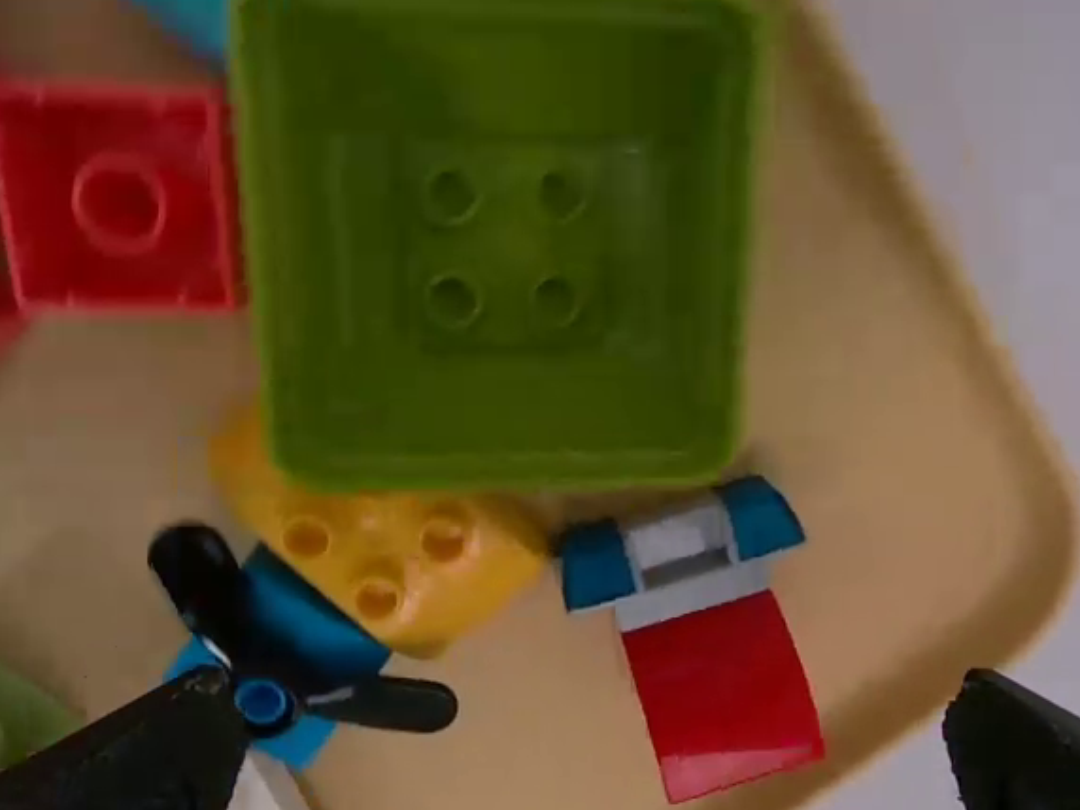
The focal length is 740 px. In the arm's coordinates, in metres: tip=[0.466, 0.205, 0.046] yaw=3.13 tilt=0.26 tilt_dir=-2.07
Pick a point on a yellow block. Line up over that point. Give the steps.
Yellow block: at (416, 563)
Going straight down, the gripper lands at: (555, 556)
Error right in the image ≈ -0.026 m
Error up in the image ≈ 0.004 m
Image right, in the arm's axes = (cos(yaw), sin(yaw)) = (cos(3.13), sin(3.13)) = (-1.000, 0.012)
Image up, in the arm's axes = (-sin(yaw), cos(yaw)) = (-0.012, -1.000)
Move = error right * image right + error up * image up = -0.026 * (-1.000, 0.012) + 0.004 * (-0.012, -1.000) = (0.026, -0.004) m
New position = tip + move = (0.466, 0.205) + (0.026, -0.004) = (0.492, 0.201) m
Length of the move = sqrt(0.026^2 + (-0.004)^2) = 0.026 m
Lined up already (within 0.02 m)? 0.026 >= 0.02, so no
